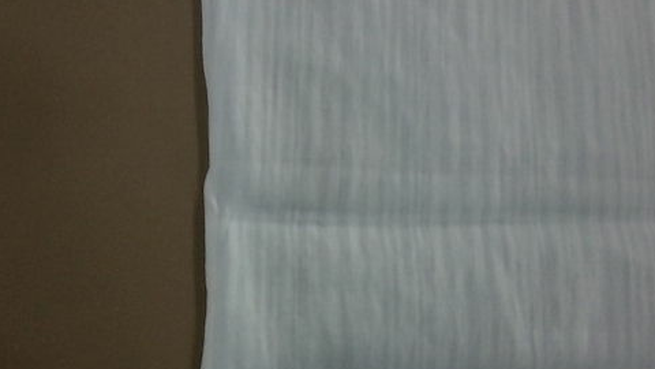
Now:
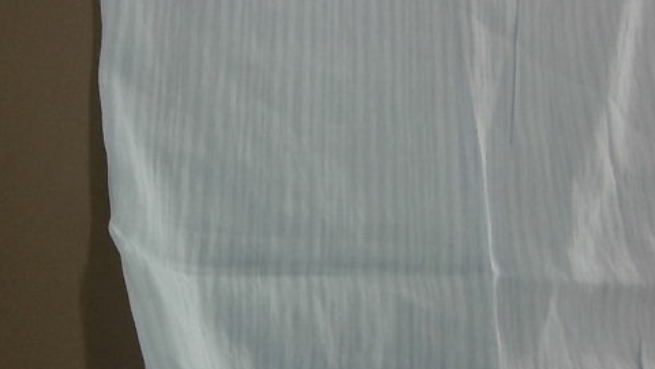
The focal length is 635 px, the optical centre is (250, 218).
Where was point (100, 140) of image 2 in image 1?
[204, 51]
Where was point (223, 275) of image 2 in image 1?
[369, 224]
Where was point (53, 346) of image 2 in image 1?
[157, 317]
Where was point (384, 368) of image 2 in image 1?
[588, 345]
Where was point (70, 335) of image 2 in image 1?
[177, 303]
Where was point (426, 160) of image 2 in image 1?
[636, 66]
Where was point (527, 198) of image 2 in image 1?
out of view
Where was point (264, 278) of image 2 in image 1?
[423, 227]
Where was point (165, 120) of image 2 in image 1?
[287, 23]
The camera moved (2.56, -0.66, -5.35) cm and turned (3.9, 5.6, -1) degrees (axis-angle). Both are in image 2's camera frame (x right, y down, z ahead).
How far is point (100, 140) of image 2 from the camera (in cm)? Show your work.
In image 1: (204, 51)
Lens distortion: small
Corrected for the turn = (204, 51) rotated by (-3.9, -5.6, 1) degrees = (145, 94)
Parallax in y = 94 - 140 = -46 px
Pixels from centre = 94 - 218 = -124 px
Depth = (focal length * move down - pixels from centre * move ahead) / parallax = (635 * (-0.66) - (-124) * (-5.35)) / (-46) = (-419.1 - 663.4) / (-46) = -1082.5 / (-46) = 23.5 cm
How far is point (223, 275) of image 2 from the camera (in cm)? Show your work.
In image 1: (369, 224)
Lens distortion: small
Corrected for the turn = (369, 224) rotated by (-3.9, -5.6, 1) degrees = (305, 269)
Parallax in x = 305 - 223 = 82 px
Pixels from centre = 305 - 250 = 55 px
Depth = (focal length * move right - pixels from centre * move ahead) / parallax = (635 * 2.56 - 55 * (-5.35)) / 82 = (1625.6 - (-294.25)) / 82 = 1919.85 / 82 = 23.4 cm
